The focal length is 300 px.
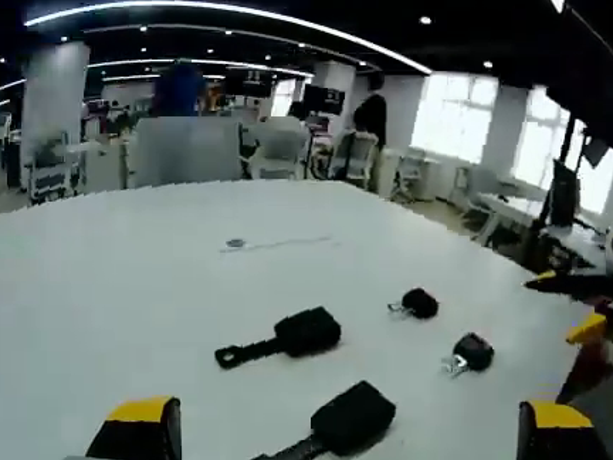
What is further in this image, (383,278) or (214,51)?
(214,51)

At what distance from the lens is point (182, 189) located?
1215mm

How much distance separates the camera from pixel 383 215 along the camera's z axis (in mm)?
1120

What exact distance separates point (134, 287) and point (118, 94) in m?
6.442

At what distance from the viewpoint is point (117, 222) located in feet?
2.968

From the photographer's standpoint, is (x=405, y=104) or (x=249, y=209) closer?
(x=249, y=209)

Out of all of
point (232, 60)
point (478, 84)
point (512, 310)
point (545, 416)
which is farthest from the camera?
point (232, 60)

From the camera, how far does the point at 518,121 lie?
3466 millimetres

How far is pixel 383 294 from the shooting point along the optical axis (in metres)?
0.553

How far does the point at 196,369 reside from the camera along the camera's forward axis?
354mm

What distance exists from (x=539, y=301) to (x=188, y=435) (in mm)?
689

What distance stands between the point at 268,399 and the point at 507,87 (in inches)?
200.23

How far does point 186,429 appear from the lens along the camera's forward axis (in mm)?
260

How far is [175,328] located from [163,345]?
4.5 centimetres

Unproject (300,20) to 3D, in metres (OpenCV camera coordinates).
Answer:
(-0.220, -3.260, 3.853)

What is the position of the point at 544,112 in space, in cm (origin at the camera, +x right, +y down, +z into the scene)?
(329.4, -181.8, 307.2)

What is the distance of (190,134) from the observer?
1.231 metres

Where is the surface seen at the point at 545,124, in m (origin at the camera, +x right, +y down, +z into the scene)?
(3.307, -1.642, 3.091)

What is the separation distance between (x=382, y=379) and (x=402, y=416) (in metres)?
0.064

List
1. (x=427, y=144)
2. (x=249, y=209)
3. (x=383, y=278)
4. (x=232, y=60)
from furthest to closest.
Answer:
(x=232, y=60)
(x=427, y=144)
(x=249, y=209)
(x=383, y=278)

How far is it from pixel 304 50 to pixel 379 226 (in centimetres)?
602.7

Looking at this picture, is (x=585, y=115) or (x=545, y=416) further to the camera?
(x=585, y=115)

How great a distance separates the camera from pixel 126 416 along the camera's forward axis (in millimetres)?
73
